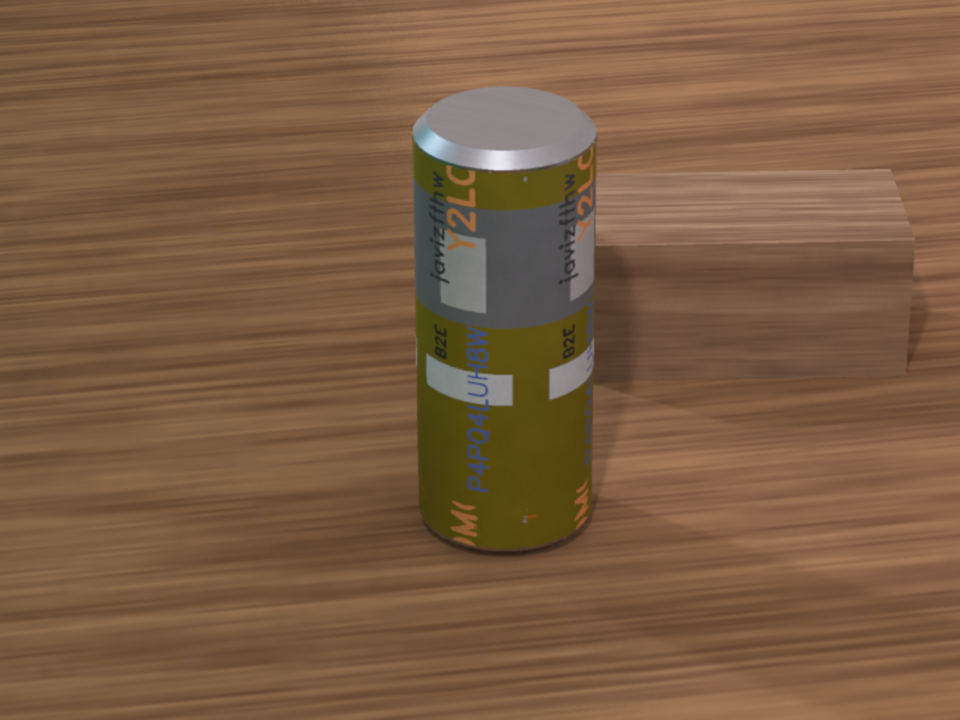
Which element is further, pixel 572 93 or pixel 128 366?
pixel 572 93

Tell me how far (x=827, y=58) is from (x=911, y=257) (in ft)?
0.896

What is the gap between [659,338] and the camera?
1.000 metres

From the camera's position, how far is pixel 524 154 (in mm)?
849

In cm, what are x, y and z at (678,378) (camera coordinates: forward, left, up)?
(100.7, -6.6, -0.6)

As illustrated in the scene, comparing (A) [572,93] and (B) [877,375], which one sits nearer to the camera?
(B) [877,375]

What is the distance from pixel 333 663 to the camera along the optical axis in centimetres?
86.3

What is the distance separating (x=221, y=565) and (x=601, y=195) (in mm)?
198

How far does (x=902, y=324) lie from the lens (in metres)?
1.000

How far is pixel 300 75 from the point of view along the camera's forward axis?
123.3 centimetres

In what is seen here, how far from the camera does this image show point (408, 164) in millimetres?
1157

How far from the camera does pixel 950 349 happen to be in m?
1.025

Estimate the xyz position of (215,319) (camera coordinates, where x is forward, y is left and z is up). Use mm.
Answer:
(1047, 92, 14)

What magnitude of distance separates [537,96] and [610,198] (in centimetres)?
13.7

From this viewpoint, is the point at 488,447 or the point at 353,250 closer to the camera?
the point at 488,447

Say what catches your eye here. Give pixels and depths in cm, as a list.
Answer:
- can (504, 317): 86.9 cm

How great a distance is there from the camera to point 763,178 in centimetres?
102.7

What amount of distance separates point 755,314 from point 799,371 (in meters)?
0.027
